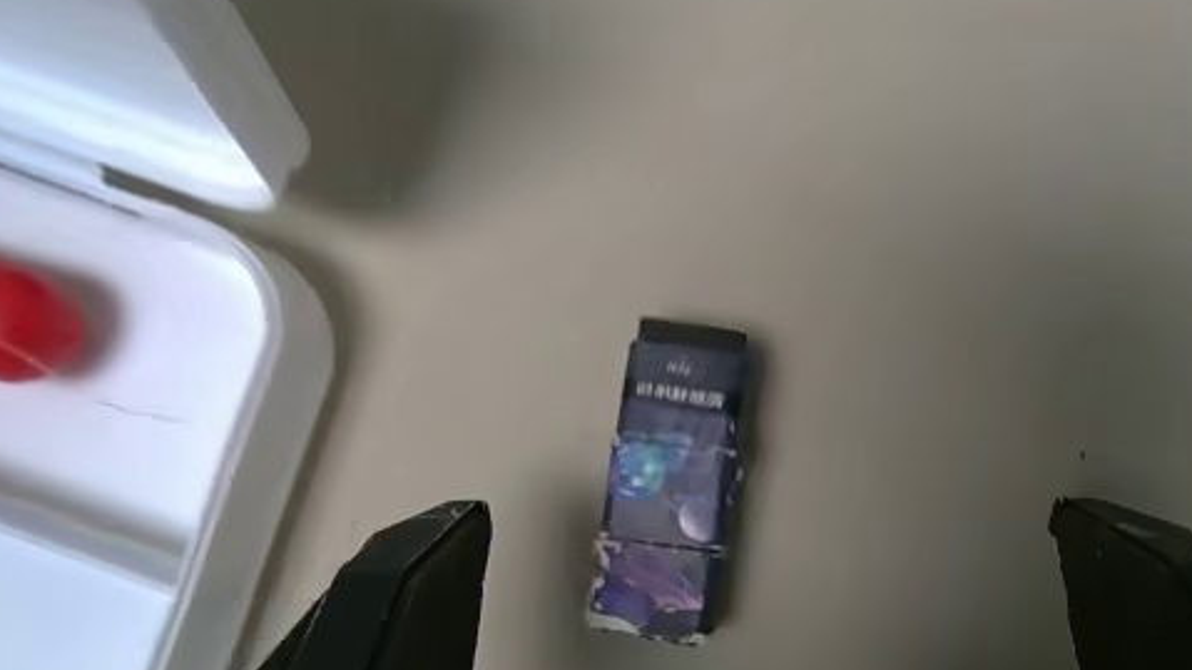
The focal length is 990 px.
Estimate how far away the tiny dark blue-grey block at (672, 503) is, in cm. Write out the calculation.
Real span ≈ 4.3 cm
Endpoints: (654, 639), (698, 324)
Apparent span = √((698 - 654)² + (639 - 324)²) = 318 px
Distance from the camera = focal length × real span / apparent span = 990 × 4.3 / 318 = 13.4 cm
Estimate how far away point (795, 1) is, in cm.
14.3
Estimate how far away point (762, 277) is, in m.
0.142
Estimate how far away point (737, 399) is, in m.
0.133
